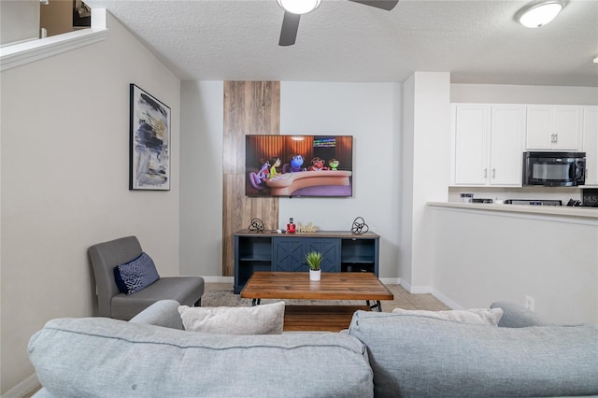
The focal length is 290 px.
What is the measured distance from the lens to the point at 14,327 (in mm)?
1624

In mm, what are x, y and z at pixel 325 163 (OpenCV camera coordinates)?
(357, -482, 3900)

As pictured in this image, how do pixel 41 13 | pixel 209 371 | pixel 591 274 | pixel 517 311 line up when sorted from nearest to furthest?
pixel 209 371 < pixel 517 311 < pixel 591 274 < pixel 41 13

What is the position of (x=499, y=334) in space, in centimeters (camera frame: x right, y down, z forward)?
(51, 35, 75)

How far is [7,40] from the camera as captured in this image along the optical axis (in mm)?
2080

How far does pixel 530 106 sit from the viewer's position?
145 inches

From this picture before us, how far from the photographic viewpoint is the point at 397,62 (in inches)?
130

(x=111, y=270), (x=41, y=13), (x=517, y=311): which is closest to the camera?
(x=517, y=311)

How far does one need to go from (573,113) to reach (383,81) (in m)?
2.41

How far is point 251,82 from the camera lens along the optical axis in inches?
154

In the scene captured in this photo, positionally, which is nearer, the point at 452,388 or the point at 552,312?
the point at 452,388

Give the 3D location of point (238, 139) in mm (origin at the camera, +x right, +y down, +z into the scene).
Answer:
(-818, -805, 3949)

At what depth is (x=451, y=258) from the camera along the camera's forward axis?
313cm

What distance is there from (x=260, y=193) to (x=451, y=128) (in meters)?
2.58

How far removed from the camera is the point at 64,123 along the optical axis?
6.44 feet

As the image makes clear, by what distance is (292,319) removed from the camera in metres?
2.02

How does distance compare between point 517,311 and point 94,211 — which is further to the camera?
point 94,211

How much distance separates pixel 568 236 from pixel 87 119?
3.33 m

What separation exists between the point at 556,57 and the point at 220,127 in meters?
3.99

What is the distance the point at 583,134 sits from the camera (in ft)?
12.2

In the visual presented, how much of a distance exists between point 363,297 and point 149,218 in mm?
2395

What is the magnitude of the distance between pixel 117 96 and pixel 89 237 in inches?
48.2
